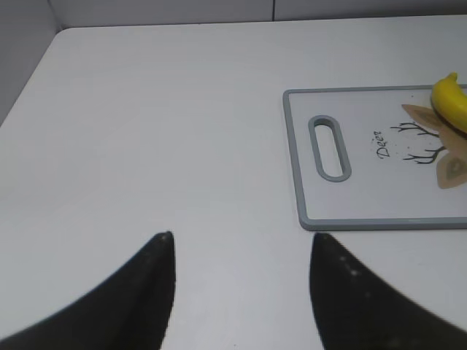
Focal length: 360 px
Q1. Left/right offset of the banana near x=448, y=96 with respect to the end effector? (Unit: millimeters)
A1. 263 millimeters right

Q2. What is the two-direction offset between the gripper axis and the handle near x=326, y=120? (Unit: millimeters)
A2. 116 millimeters right, 40 millimeters down

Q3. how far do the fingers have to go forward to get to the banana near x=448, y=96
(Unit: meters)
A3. 0.355 meters

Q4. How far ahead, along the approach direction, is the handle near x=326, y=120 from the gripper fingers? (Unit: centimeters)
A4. 36.4 centimeters

